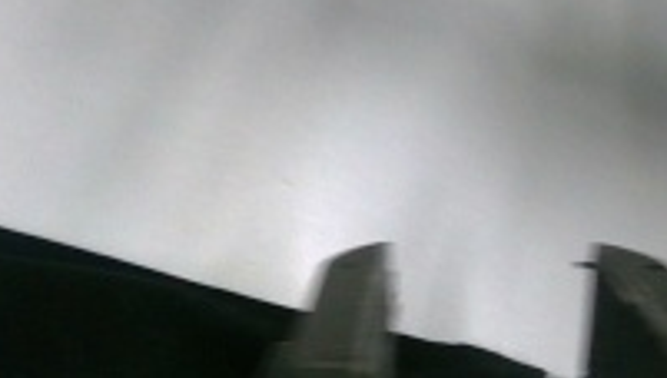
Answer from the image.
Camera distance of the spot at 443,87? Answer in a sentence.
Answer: The camera is 18.1 cm from the spot at 443,87.
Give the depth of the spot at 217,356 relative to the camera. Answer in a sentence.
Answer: The spot at 217,356 sits about 13.9 cm away.
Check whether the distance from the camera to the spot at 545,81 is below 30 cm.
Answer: Yes.
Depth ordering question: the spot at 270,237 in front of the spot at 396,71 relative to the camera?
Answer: Yes.
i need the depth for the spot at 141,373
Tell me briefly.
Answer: 13.5 cm or so.
